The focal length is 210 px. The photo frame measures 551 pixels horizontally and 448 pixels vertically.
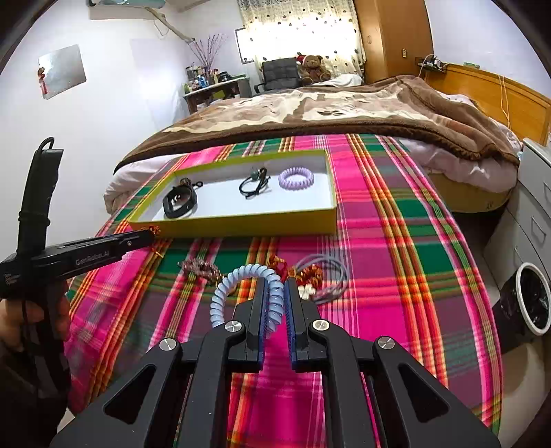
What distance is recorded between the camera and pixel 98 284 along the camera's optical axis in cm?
21.6

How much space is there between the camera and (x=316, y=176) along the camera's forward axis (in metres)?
0.30

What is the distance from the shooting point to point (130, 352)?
143 millimetres

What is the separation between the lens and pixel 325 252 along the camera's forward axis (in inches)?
7.86

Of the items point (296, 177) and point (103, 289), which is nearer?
point (103, 289)

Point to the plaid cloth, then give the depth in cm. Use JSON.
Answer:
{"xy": [378, 242], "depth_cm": 19.5}

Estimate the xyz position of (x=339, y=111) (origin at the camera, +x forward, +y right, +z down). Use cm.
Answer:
(85.2, 31.0, -56.4)

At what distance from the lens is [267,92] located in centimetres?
188.9

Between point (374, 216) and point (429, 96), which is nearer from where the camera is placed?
point (374, 216)

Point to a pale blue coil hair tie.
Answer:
(241, 286)

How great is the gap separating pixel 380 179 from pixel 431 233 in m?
0.12

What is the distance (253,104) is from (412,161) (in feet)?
3.94

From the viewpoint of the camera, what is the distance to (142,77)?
51.83 inches

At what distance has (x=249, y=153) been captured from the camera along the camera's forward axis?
421 millimetres

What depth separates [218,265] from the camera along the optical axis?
0.21 meters

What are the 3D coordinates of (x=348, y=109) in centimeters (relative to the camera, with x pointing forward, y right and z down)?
(86.4, 36.2, -59.2)

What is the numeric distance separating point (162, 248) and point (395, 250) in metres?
0.27

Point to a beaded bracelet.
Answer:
(199,267)

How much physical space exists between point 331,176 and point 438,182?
1.710 ft
